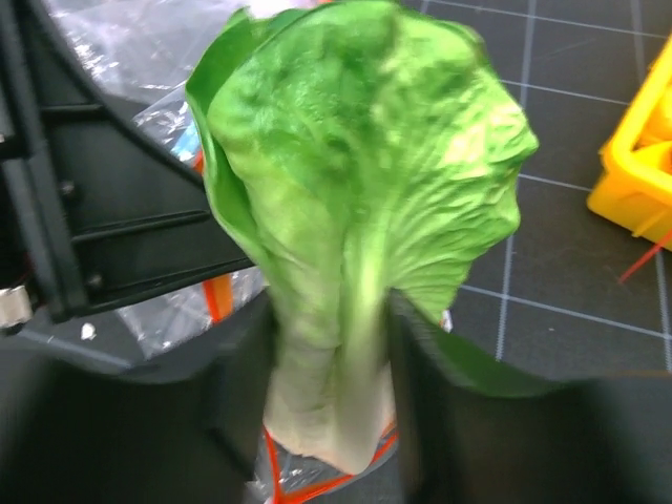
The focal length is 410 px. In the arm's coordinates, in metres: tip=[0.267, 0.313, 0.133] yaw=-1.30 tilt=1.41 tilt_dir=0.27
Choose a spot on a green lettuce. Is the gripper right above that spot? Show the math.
Green lettuce: pixel (368, 141)
Where the gripper would land: (329, 301)
Gap right in the picture ≈ 0.013 m
Gap up in the picture ≈ 0.025 m
Picture right, in the arm's axes = (cos(yaw), sin(yaw)) = (cos(-1.30), sin(-1.30)) = (0.267, -0.964)
Picture up, in the arm's axes = (-sin(yaw), cos(yaw)) = (0.964, 0.267)
Move = gap right * picture right + gap up * picture up = 0.013 * (0.267, -0.964) + 0.025 * (0.964, 0.267) = (0.028, -0.006) m
Goal = tip + move = (0.267, 0.313) + (0.028, -0.006) = (0.295, 0.307) m
Length of the move = sqrt(0.028^2 + (-0.006)^2) = 0.029 m
Lined up (within 0.02 m)? 0.029 >= 0.02, so no
